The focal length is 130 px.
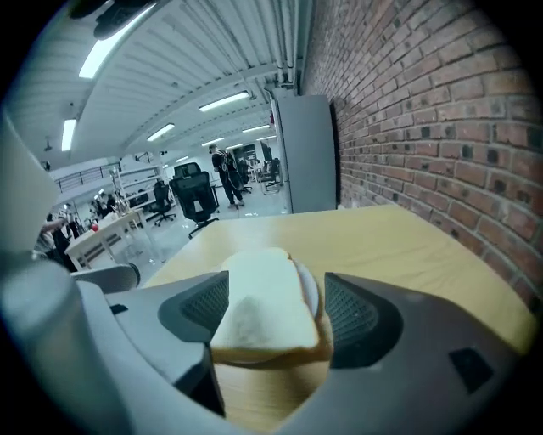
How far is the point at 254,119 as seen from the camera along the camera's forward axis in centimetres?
416.6

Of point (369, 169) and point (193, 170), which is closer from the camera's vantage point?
point (369, 169)

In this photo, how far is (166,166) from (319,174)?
6.369m

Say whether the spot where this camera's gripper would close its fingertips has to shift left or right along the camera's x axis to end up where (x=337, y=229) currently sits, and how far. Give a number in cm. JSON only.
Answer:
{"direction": "right", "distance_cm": 14.7}

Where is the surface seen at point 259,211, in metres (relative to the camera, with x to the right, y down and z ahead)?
(-0.304, -0.087, 2.879)

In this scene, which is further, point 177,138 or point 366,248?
point 177,138

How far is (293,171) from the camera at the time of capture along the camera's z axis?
1.285 m

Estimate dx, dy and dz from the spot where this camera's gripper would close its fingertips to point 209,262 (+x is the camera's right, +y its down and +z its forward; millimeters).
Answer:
(-109, 35, 106)

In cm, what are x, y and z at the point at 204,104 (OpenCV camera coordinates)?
(-179.0, -289.3, 248.4)

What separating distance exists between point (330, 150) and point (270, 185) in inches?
157.57

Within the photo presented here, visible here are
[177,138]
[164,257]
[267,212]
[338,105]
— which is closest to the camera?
[338,105]

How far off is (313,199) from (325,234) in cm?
122.1

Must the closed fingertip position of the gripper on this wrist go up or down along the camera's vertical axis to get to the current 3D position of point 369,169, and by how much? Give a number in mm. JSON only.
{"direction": "up", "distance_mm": 361}

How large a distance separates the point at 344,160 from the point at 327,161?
6.81 inches

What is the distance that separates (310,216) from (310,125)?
1.159 m

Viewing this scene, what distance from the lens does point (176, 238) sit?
217.7 centimetres

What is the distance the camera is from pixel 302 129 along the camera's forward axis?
1091 millimetres

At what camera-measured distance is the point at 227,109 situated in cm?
327.9

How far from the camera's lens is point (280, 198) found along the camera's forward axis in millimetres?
3496

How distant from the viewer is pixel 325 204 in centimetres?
141.3

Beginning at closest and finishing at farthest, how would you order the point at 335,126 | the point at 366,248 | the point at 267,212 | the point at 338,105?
the point at 366,248
the point at 338,105
the point at 335,126
the point at 267,212

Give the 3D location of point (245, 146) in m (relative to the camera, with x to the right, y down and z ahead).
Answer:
(-1.097, -2.776, 4.791)

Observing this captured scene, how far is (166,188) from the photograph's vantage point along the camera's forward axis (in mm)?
2931

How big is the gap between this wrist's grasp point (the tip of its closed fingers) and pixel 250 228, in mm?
218

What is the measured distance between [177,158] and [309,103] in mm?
5705

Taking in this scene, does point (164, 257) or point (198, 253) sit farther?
point (164, 257)

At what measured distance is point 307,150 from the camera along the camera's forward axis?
117.7 cm
